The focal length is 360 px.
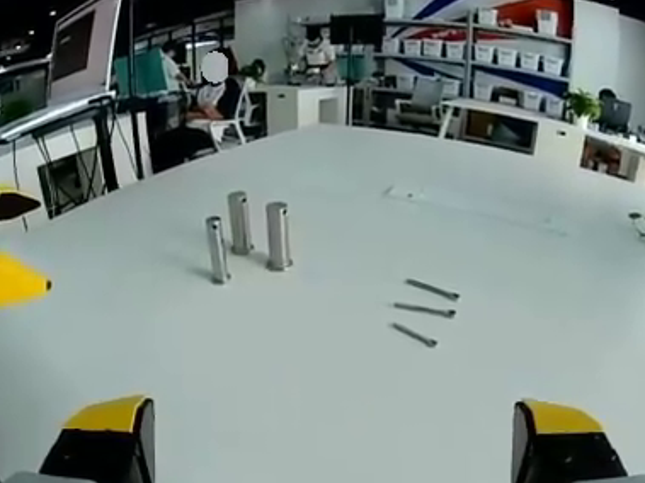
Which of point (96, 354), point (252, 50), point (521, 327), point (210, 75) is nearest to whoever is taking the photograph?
point (96, 354)

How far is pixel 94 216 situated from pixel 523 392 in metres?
0.574

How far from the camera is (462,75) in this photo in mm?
4385

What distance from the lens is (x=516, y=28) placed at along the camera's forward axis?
369.3 centimetres

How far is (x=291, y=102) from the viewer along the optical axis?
10.943 feet

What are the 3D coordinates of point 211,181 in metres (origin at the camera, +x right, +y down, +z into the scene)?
(-0.195, -0.107, 0.610)

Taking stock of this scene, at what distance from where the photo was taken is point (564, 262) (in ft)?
1.189

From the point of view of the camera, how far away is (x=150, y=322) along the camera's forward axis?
26.9 centimetres

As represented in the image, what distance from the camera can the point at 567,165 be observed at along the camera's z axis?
0.854 m

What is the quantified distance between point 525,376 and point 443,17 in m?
5.776

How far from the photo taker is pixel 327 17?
5174 mm

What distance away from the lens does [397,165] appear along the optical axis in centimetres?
70.9

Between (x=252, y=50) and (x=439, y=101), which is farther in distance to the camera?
(x=252, y=50)

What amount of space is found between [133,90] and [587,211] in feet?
6.370

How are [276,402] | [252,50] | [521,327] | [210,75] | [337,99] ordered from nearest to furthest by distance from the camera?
[276,402], [521,327], [210,75], [337,99], [252,50]

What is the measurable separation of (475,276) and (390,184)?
0.290 meters

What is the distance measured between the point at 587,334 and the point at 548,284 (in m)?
0.081

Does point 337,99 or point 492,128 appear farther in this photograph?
point 492,128

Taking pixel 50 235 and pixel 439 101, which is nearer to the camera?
pixel 50 235

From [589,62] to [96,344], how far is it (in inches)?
218.02

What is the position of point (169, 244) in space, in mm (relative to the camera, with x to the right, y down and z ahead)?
(-178, 3, 394)

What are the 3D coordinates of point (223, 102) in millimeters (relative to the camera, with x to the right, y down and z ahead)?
(-713, -1012, 2420)

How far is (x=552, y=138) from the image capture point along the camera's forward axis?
2200 millimetres
